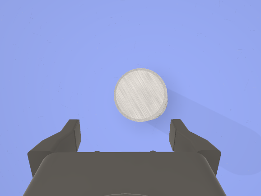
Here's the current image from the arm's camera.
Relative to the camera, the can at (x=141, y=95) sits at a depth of 267 millimetres.
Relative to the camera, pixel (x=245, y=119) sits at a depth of 341 millimetres.
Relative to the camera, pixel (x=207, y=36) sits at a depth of 365 millimetres.
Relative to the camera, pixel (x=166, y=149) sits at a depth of 361 millimetres.
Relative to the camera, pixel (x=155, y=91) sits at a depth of 264 millimetres.
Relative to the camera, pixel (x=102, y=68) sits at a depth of 398 millimetres.
